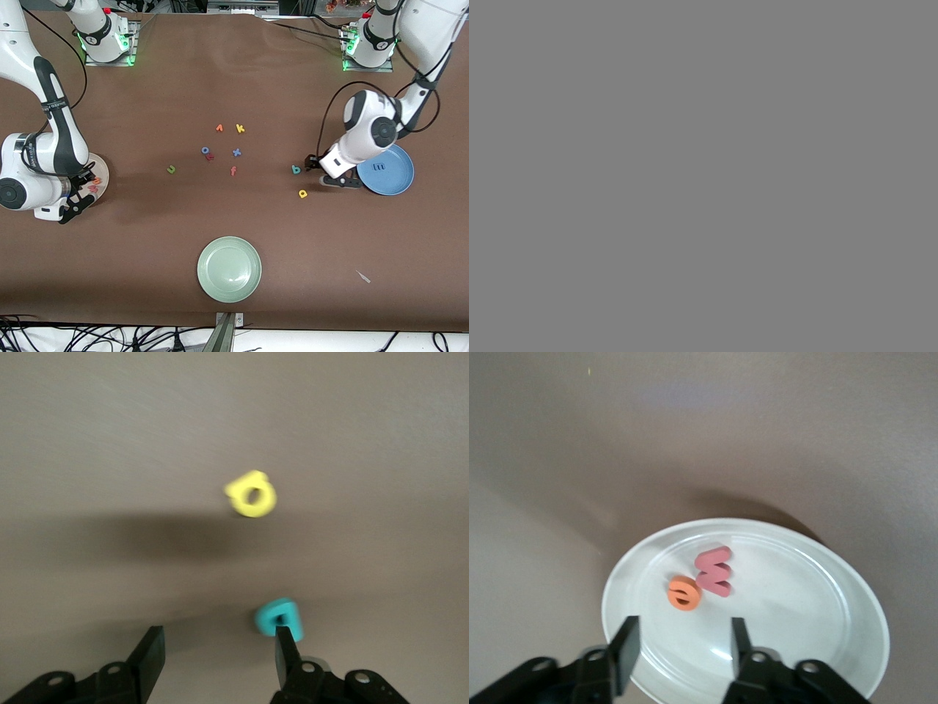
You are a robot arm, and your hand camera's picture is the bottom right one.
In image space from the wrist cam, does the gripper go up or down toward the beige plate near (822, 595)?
up
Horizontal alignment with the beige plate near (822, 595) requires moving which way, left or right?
right
